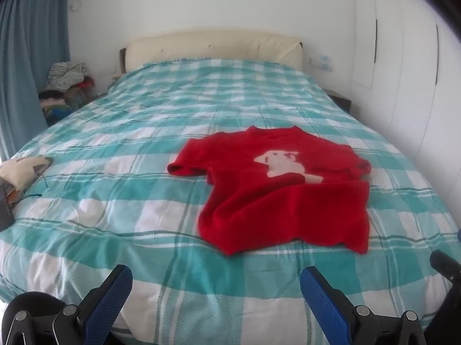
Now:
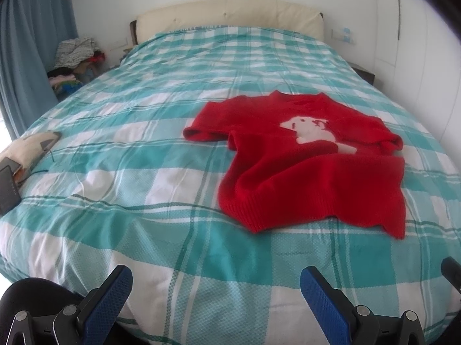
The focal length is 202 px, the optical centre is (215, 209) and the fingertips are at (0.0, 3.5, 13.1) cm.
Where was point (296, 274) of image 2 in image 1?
[265, 287]
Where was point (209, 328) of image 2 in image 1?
[193, 333]
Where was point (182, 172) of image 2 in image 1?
[166, 204]
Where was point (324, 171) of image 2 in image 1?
[291, 200]
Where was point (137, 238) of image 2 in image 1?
[129, 260]
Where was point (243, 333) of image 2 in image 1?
[222, 336]
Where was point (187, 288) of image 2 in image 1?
[173, 300]
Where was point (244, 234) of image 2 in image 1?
[220, 256]
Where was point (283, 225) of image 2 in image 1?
[253, 247]
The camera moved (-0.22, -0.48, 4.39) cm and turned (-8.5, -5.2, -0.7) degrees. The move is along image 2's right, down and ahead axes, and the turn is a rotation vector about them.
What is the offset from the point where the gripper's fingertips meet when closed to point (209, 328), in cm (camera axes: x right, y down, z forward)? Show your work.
Match in image 1: (193, 333)
Lens distortion: too large to triangulate
Depth by eye ≈ 16.0 cm
Right of the camera ≈ -0.5 cm
Down from the camera ≈ 10.8 cm
From the fingertips = (right, down, depth) − fingertips = (-0.5, 10.8, 16.0) − (0.0, 3.5, 13.1) = (-0.5, 7.3, 2.9) cm
Between the fingers? no
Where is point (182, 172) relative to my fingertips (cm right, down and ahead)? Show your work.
Match in image 1: (166, 204)
Lens distortion: small
With the camera's turn undone = (166, 204) rotated by (8.5, 5.2, 0.7) degrees = (185, 174)
Parallax in x = 185 − 182 = 3 px, too small to triangulate
Depth by eye ≈ 29.9 cm
Right of the camera ≈ -5.0 cm
Down from the camera ≈ -5.6 cm
From the fingertips = (right, down, depth) − fingertips = (-5.0, -5.6, 29.9) − (0.0, 3.5, 13.1) = (-5.0, -9.1, 16.8) cm
Between the fingers? no
